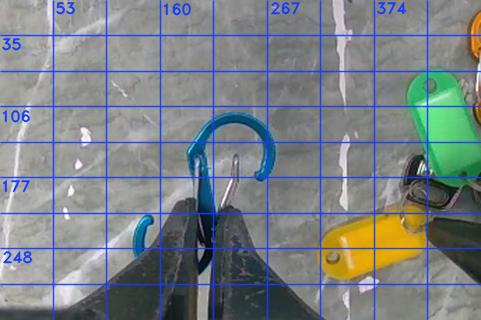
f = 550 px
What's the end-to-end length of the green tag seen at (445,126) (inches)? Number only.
1.9

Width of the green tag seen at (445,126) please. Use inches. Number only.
0.9

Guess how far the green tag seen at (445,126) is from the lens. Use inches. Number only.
8.5

